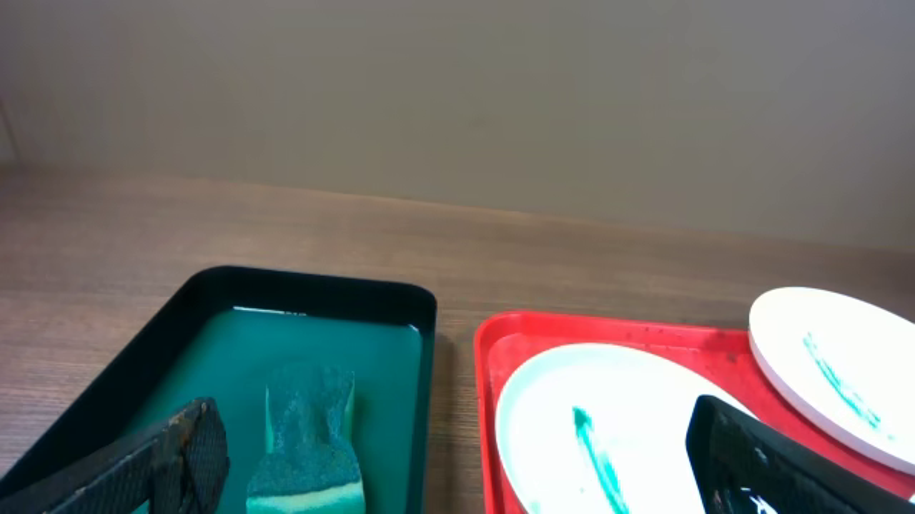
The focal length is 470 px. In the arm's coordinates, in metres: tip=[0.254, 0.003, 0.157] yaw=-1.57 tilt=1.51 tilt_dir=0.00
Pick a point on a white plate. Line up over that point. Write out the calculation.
White plate: pixel (838, 373)
Going straight down, the gripper lands: below the picture
Offset right in the picture ≈ 0.329 m
Offset up in the picture ≈ 0.214 m
Picture right, in the arm's axes = (cos(yaw), sin(yaw)) = (cos(-1.57), sin(-1.57)) = (0.001, -1.000)
Picture up, in the arm's axes = (-sin(yaw), cos(yaw)) = (1.000, 0.001)
Move = offset right × picture right + offset up × picture up = 0.329 × (0.001, -1.000) + 0.214 × (1.000, 0.001) = (0.214, -0.329) m
New position = tip + move = (0.254, 0.003) + (0.214, -0.329) = (0.468, -0.326) m
Length of the move = √(0.214² + (-0.329)²) = 0.392 m
Lined up already (within 0.02 m)? 0.392 ≥ 0.02, so no
